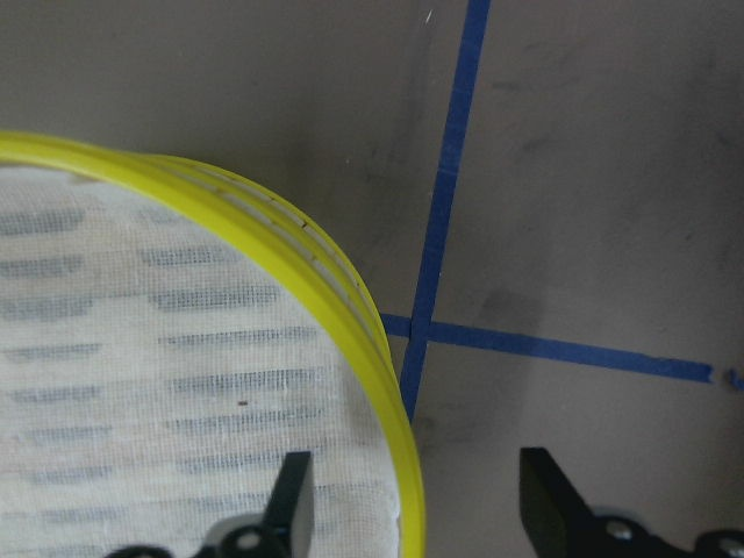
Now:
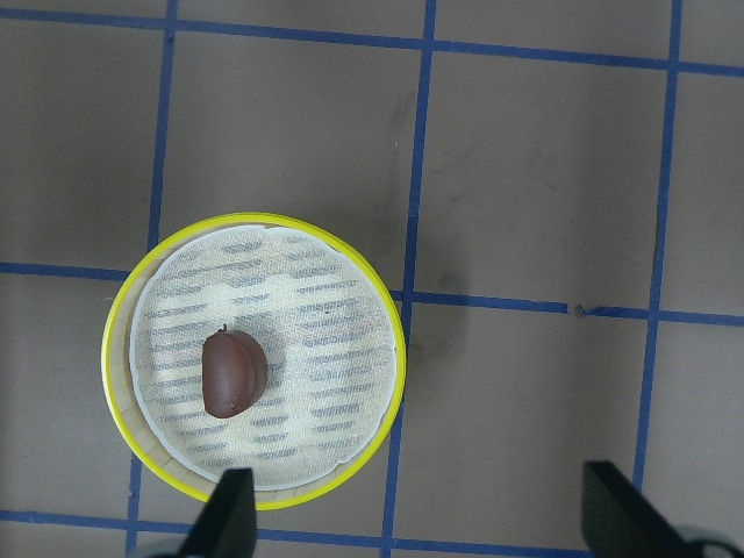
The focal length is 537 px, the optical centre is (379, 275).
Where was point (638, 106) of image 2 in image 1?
out of view
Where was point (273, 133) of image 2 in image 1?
out of view
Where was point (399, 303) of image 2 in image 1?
[401, 343]
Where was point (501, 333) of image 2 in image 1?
[586, 409]
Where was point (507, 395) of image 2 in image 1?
hidden
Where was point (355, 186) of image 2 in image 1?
[335, 100]
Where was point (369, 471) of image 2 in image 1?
out of view
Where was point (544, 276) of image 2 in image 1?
[680, 312]
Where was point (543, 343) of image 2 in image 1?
[657, 433]
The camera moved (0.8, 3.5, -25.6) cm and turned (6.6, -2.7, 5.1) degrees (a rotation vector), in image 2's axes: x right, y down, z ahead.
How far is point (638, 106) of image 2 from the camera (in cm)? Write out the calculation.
In image 1: out of view, so can't triangulate
Depth by eye ~ 51.5 cm
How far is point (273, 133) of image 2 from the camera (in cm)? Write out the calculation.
In image 1: out of view, so can't triangulate
Depth by eye ~ 50.9 cm
